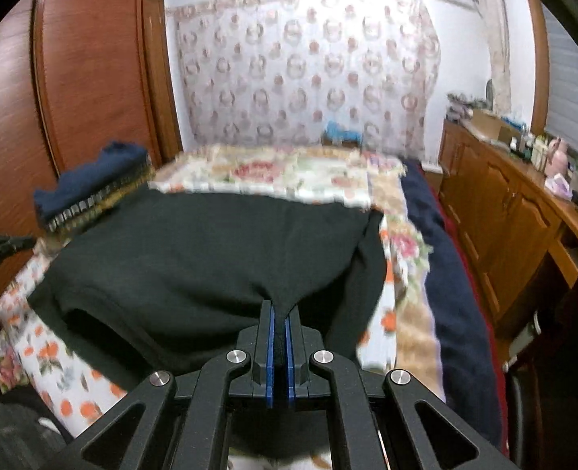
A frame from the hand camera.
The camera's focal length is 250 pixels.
the depth at the bed at (288, 172)? Measure in m.
Answer:
1.28
For this image, determine the depth of the point at (420, 105). Measure in m.
Answer:
1.75
The point at (277, 119) or the point at (378, 63): which one is farther away from the camera?
Answer:
point at (277, 119)
Work out which of the point at (208, 118) and the point at (320, 71) is closer to the camera.
Answer:
point at (320, 71)
Tell me the distance from the viewpoint to the point at (351, 147). Measure in m.
Answer:
1.91
depth of the point at (242, 125)
Measure in m.
Answer:
2.20
The bed at (288, 172) to the point at (242, 125), how far? Measure in m.
Answer:
1.23
